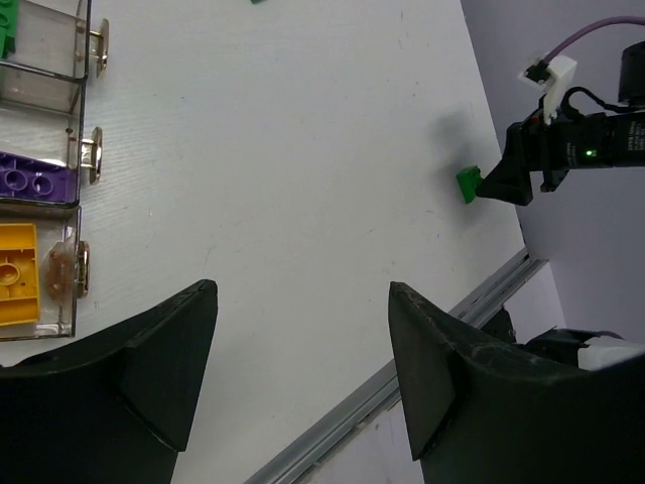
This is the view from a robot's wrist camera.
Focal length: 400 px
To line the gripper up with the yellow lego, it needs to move 17.6 centimeters to the left.
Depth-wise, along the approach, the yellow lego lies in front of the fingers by 6.5 centimeters.
